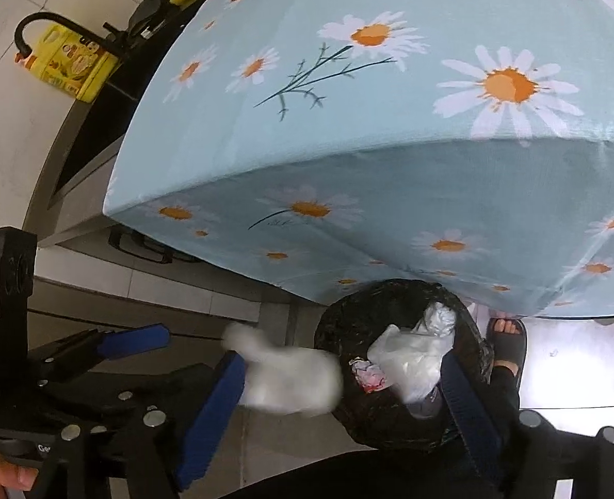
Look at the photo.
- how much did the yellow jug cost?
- i can't tell its price from the photo.
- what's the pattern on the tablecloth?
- it has white daisies with orange centers on a light blue background.
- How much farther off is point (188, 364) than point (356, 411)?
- 47.0 centimetres
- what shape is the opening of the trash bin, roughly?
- round
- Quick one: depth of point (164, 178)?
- 18.4 centimetres
